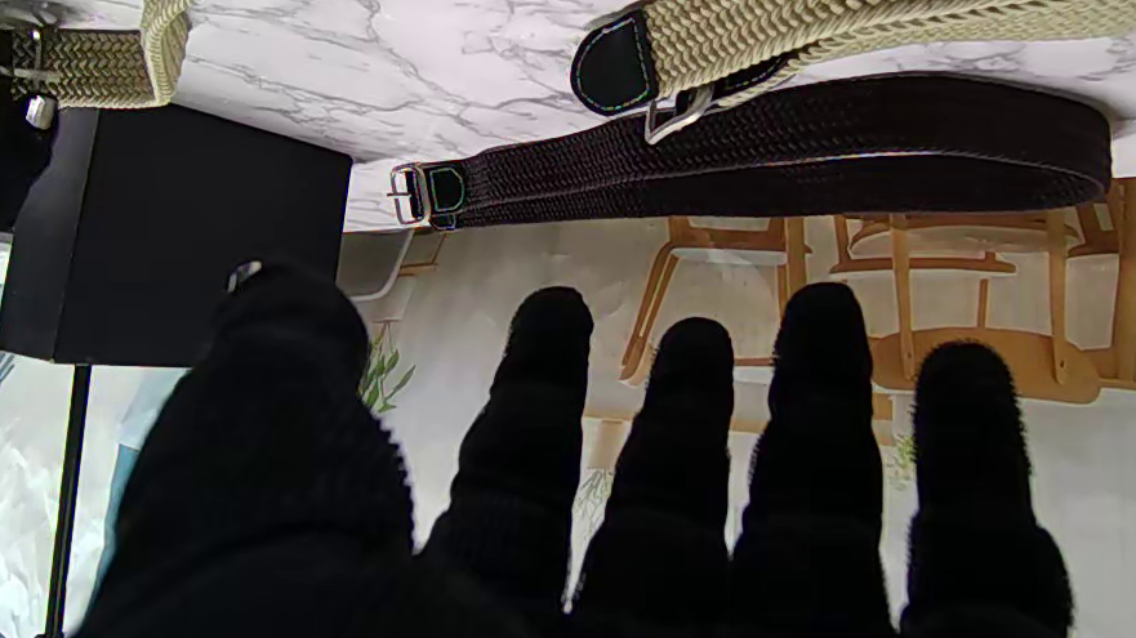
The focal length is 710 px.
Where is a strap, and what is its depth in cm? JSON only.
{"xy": [899, 142], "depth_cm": 28.7}
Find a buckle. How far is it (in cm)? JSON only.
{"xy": [418, 193], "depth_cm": 48.8}
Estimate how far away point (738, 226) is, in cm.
72.6
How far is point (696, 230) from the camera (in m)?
0.747
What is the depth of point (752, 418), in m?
0.657
